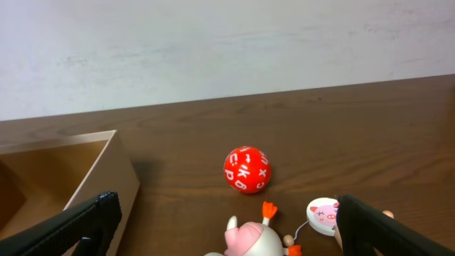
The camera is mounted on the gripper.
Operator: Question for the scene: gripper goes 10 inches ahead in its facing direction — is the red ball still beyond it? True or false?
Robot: false
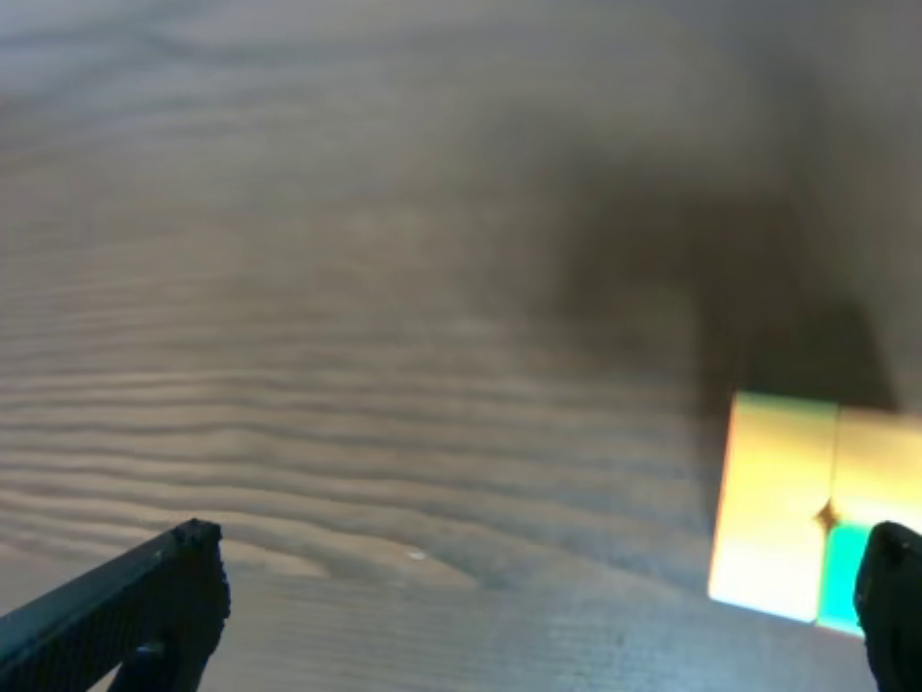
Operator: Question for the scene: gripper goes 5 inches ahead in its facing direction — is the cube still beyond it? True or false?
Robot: false
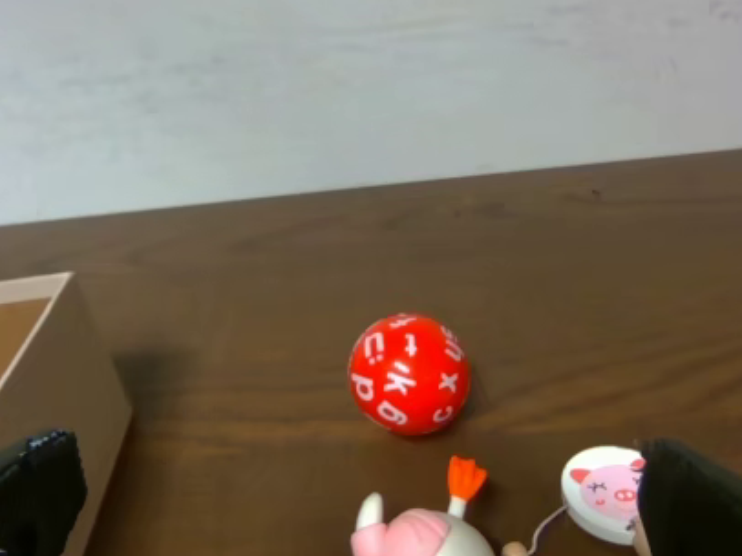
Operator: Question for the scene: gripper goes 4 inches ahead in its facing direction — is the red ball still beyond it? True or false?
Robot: true
